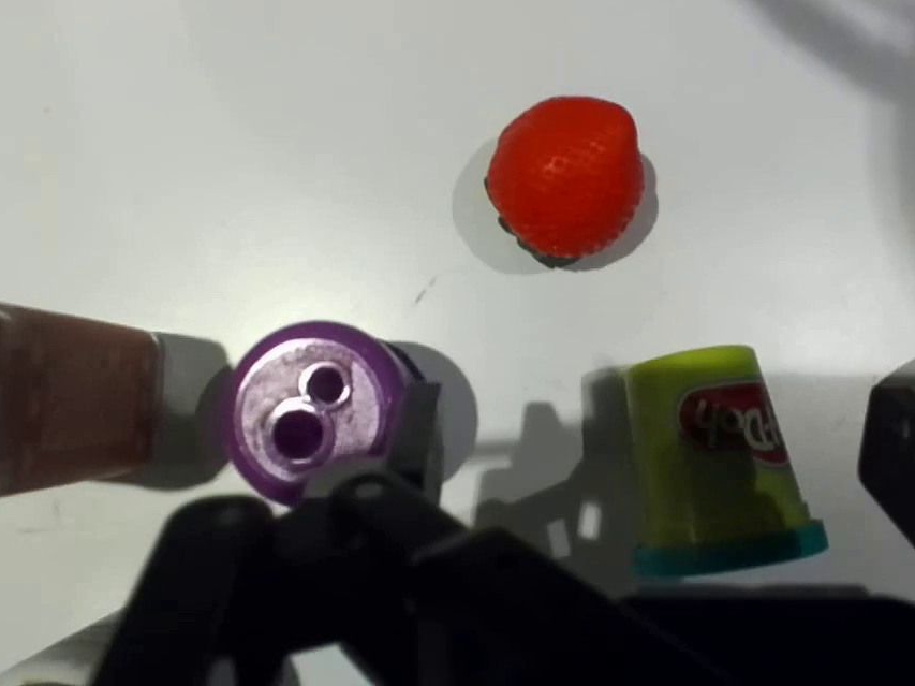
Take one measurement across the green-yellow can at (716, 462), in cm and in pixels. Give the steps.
True span ~ 5.7 cm
Edge pixels: (699, 349), (733, 569)
Span in the image = sqrt((733 - 699)**2 + (569 - 349)**2) = 223 px
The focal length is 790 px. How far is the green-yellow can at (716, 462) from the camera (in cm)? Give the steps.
Distance = focal length * true span / span in the image = 790 * 5.7 / 223 = 20.2 cm
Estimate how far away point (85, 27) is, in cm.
25.7
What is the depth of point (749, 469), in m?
0.20
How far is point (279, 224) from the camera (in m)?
0.25
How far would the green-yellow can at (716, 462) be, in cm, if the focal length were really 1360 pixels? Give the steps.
Distance = focal length * true span / span in the image = 1360 * 5.7 / 223 = 34.8 cm
